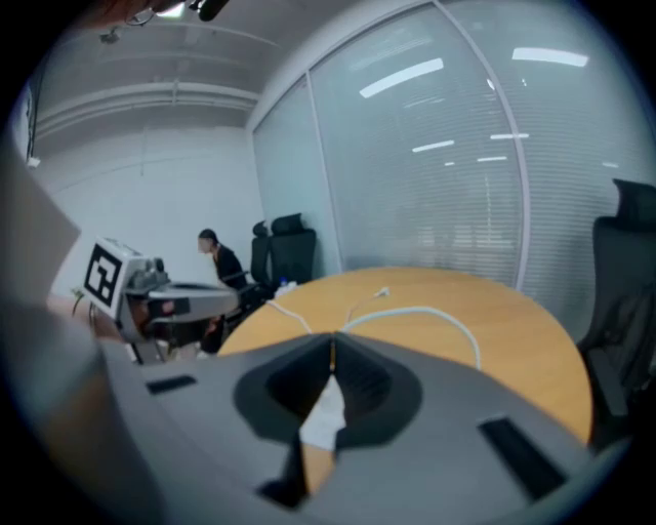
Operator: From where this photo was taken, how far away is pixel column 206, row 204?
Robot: about 142.9 cm
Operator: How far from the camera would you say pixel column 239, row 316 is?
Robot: about 161.2 cm
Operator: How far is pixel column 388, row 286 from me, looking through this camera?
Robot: about 61.3 cm
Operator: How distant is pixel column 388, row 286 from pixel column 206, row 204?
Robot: about 199.6 cm
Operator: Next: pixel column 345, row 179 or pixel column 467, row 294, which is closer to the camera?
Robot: pixel column 467, row 294
